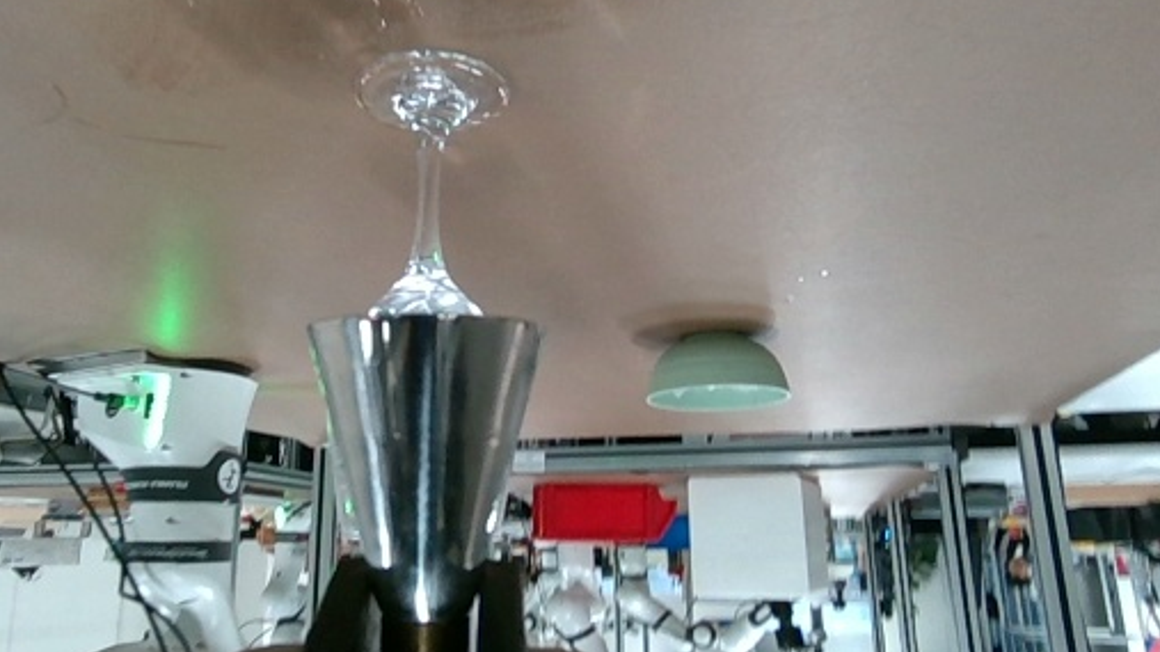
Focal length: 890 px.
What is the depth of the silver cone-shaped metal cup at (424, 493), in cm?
13.6
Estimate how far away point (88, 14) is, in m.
0.343
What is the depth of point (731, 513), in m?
2.122
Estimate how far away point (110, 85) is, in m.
0.395
